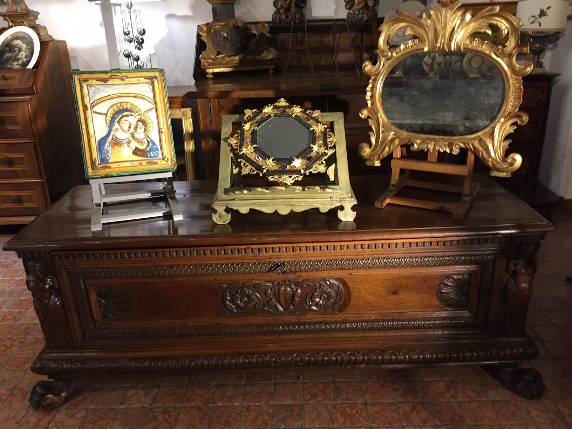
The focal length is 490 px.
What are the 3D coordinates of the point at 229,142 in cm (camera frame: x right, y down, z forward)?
(-23, -29, 200)

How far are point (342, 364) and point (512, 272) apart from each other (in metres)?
0.75

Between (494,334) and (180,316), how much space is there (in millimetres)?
1284

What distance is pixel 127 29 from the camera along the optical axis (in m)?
4.00

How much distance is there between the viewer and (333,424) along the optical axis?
192 centimetres

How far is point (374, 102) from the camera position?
6.70 feet

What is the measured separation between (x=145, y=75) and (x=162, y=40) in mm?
2378

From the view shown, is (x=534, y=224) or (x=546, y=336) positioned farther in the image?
(x=546, y=336)

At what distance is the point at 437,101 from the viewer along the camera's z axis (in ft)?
6.46

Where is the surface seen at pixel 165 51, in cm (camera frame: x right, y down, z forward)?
(-101, -137, 414)

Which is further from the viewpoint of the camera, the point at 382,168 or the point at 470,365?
the point at 382,168

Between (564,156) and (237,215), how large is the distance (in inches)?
112

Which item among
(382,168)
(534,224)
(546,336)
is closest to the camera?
(534,224)

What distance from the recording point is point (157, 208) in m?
2.05

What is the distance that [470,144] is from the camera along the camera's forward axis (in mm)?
1954

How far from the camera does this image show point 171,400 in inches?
82.3

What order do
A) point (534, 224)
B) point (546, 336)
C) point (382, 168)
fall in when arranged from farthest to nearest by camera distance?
1. point (382, 168)
2. point (546, 336)
3. point (534, 224)

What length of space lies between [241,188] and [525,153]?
2570mm

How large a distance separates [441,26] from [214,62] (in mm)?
2096

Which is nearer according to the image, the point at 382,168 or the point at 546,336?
the point at 546,336

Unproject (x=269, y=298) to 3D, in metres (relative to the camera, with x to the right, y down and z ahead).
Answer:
(-0.07, 0.33, 1.97)

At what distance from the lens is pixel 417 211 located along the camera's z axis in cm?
202

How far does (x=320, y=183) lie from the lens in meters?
2.07
